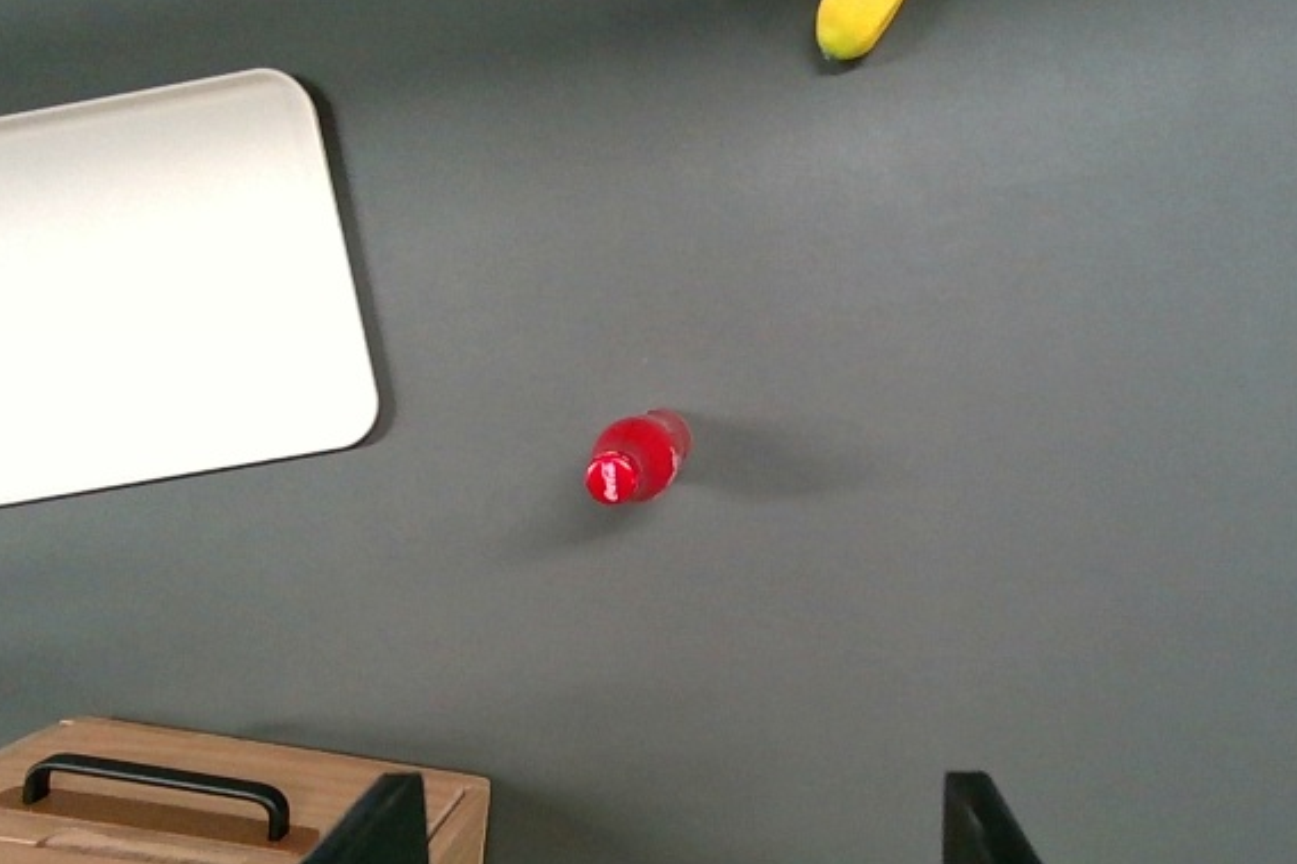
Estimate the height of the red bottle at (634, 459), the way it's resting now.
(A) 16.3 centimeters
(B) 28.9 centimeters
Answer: A
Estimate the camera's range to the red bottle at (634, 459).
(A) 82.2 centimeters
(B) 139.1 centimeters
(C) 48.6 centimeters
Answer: C
